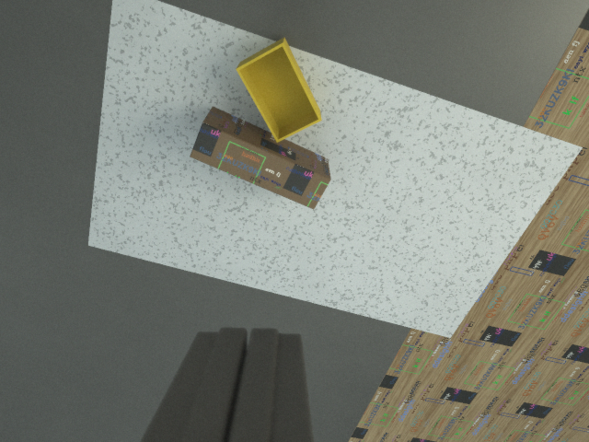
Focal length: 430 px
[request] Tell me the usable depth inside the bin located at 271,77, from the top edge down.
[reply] ~2.9 cm
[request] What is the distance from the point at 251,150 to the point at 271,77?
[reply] ~6.8 cm
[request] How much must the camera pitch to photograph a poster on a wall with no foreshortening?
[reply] ~60 deg
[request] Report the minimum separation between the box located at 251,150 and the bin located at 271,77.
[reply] ~0.4 cm
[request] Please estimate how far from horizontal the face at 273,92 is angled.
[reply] ~0 deg
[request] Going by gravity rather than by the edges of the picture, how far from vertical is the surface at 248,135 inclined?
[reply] ~0 deg
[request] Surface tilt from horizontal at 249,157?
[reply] ~0 deg
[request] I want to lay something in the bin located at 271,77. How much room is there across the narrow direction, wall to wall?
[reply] ~3.8 cm
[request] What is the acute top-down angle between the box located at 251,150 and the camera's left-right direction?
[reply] ~25 deg
